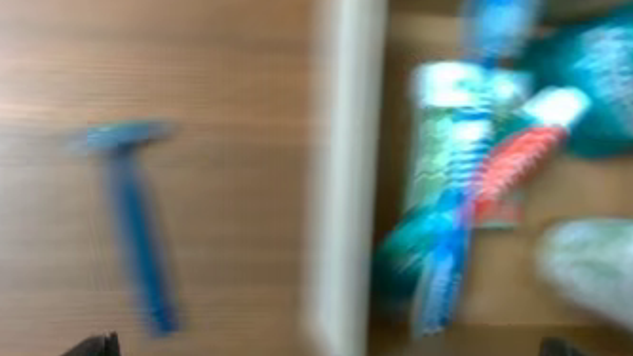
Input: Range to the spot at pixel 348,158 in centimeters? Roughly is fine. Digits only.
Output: 28
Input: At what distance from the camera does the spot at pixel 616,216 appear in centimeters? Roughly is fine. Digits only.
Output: 38
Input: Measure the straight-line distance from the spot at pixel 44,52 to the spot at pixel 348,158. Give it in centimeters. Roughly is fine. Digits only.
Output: 18
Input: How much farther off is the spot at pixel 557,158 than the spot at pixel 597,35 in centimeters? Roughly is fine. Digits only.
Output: 8
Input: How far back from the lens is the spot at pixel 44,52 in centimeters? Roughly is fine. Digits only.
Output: 33
